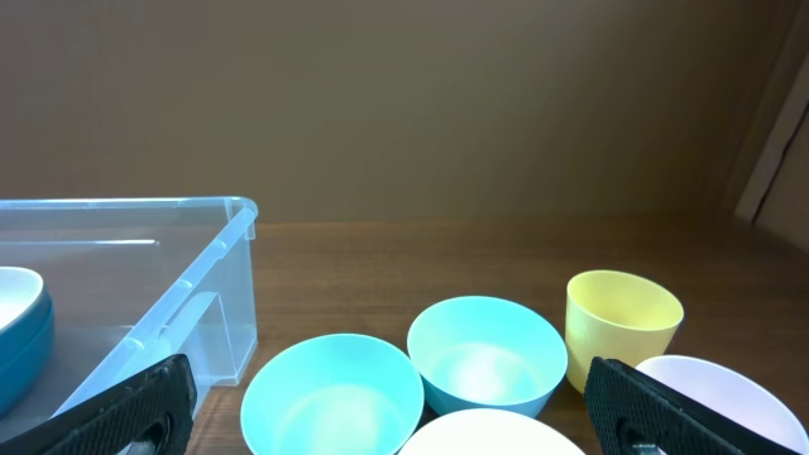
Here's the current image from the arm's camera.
[request] Relative to the yellow cup, does the gripper go toward or away from it when sliding slightly left in the camera's view?
(1) toward
(2) away from
[reply] 2
[request] After spinning the image half a turn, is the yellow cup on the right-hand side?
(1) yes
(2) no
[reply] 2
